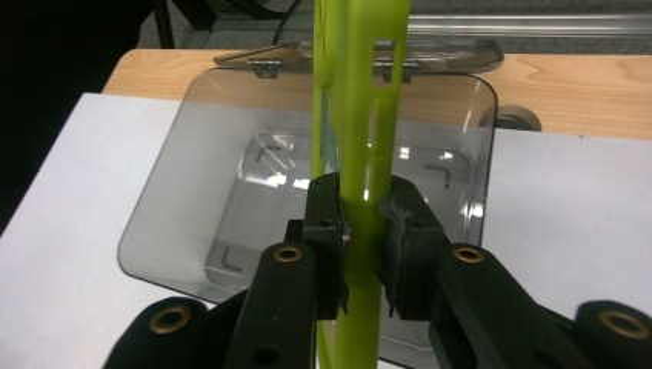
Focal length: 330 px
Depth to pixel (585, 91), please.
29.6 centimeters
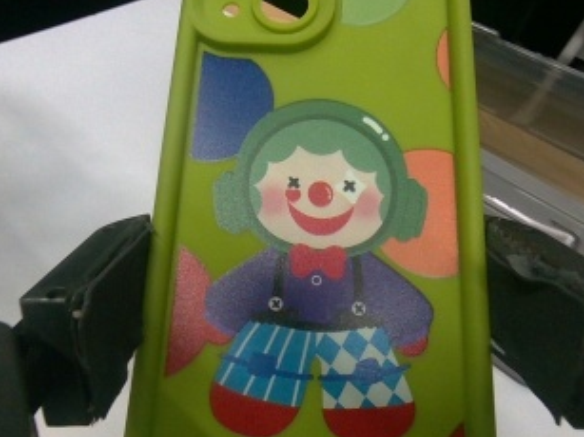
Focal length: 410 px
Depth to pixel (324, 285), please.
8.3 centimeters
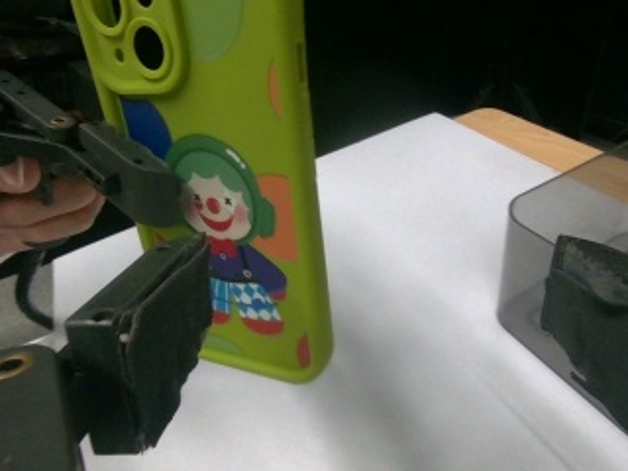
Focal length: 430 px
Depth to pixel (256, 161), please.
13.2 centimeters
